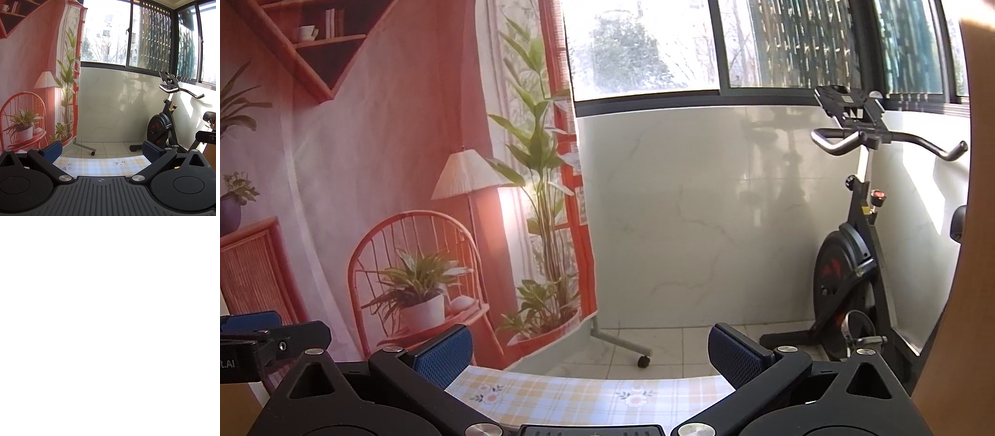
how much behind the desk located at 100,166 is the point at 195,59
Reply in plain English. Around 63.6 cm, I think.
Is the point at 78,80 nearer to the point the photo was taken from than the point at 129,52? Yes.
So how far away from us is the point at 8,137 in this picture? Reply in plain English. Roughly 55.6 cm from the viewpoint.
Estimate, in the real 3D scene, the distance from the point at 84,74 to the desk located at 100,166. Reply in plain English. Just about 108.3 cm.
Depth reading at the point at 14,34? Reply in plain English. Somewhere near 45.7 cm.
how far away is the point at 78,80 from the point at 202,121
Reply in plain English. Approximately 138.1 cm.
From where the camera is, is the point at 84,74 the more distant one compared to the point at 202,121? Yes.
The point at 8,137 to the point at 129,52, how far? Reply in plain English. They're about 160.8 cm apart.
